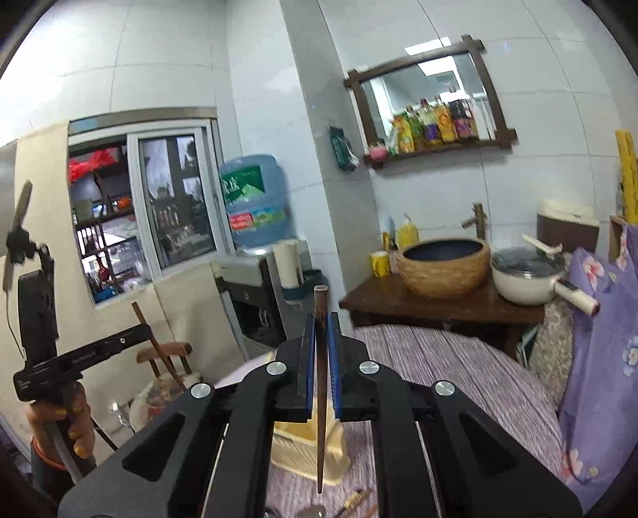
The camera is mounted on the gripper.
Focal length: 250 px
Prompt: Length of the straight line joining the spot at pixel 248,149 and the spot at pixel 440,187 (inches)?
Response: 38.8

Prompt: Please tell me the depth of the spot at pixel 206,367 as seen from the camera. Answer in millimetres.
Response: 1018

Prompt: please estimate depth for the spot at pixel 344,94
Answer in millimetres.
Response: 1090

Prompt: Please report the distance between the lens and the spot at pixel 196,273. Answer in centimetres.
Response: 102.9

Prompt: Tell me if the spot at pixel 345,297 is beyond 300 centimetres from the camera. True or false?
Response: False

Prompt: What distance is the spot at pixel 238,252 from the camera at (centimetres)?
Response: 110.0

